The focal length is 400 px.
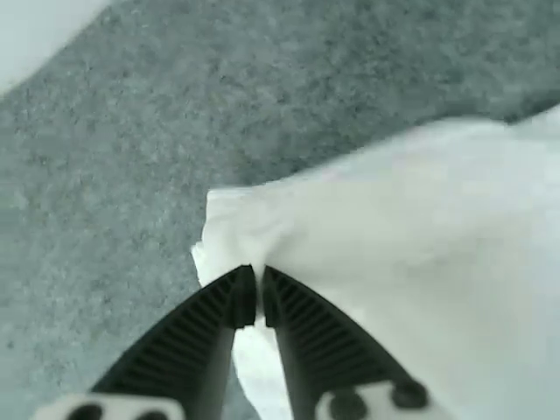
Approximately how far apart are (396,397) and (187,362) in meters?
0.045

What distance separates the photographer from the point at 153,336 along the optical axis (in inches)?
3.78

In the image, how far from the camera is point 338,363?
88 mm

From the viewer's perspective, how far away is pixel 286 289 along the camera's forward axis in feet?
0.393

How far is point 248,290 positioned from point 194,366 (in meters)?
0.037

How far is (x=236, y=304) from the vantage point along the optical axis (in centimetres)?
11.6

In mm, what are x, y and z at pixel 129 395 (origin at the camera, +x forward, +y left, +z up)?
(79, 28, -38)

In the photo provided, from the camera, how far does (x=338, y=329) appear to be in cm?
9.9

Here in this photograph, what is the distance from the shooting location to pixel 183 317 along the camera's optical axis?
4.08 inches

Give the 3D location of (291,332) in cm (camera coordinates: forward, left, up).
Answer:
(10.2, -0.5, -3.2)

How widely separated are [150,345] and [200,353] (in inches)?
0.48

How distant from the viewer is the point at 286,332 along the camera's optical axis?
10.2 cm

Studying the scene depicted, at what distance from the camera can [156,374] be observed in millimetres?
86

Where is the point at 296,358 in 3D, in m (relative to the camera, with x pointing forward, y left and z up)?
(0.093, -0.006, -0.035)

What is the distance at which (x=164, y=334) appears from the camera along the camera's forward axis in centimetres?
9.7
